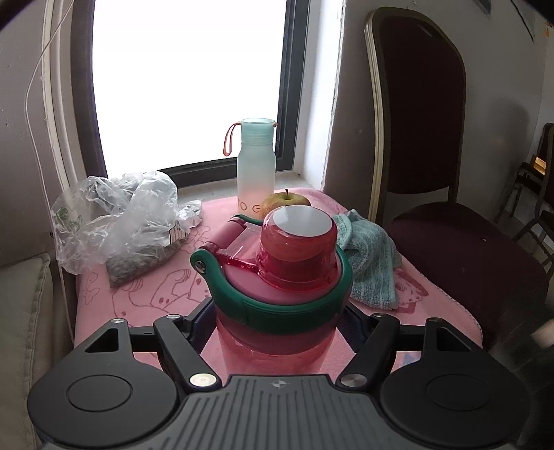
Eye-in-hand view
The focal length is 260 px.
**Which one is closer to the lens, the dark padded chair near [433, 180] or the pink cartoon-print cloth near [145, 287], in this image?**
the pink cartoon-print cloth

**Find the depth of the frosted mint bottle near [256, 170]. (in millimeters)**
403 mm

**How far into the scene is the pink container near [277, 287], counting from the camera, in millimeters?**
100 mm

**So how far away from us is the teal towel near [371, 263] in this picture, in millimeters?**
317 mm

